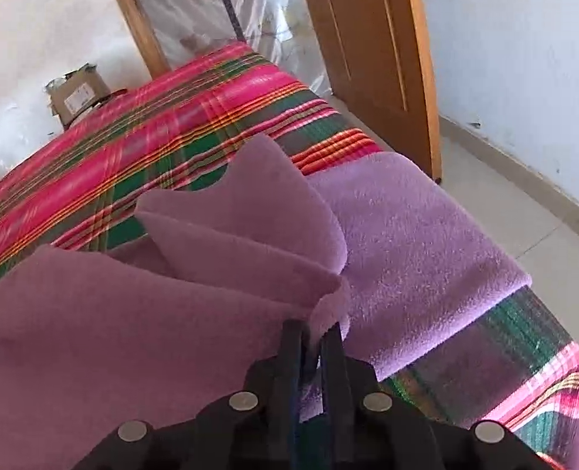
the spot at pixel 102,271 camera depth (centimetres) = 15.9
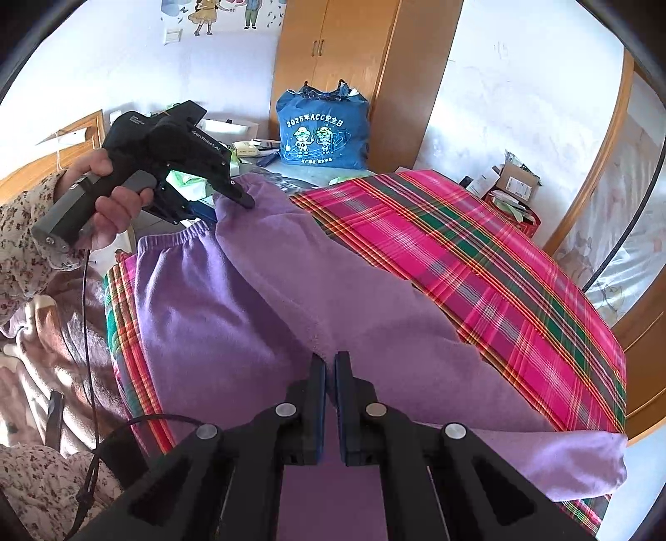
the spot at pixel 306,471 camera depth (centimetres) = 15.3
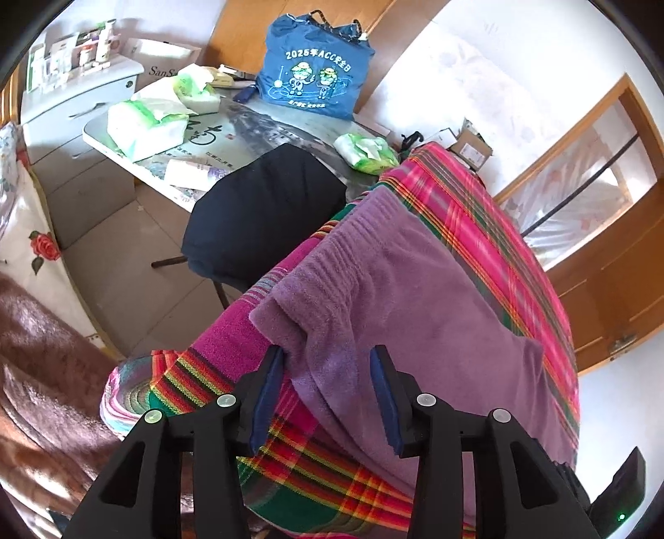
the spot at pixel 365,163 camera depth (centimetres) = 47.7
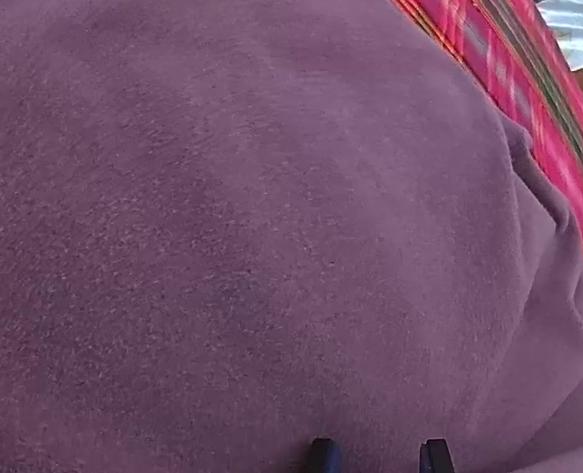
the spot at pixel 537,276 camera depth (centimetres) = 17.2
